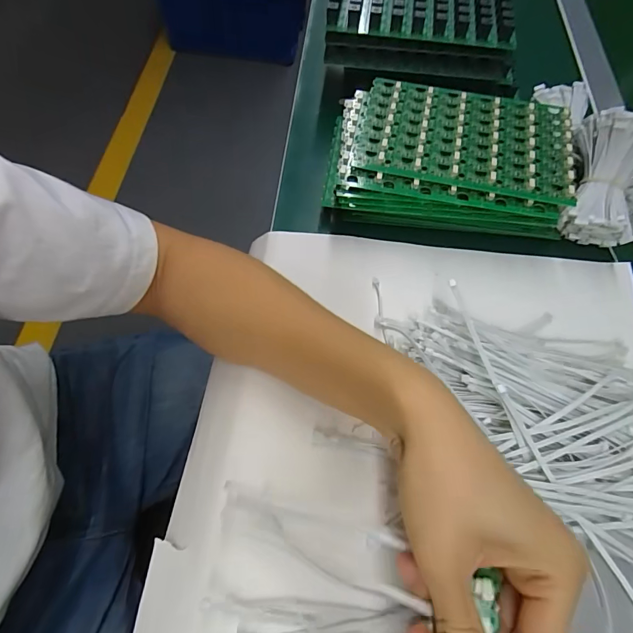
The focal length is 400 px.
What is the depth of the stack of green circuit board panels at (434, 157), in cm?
37.9
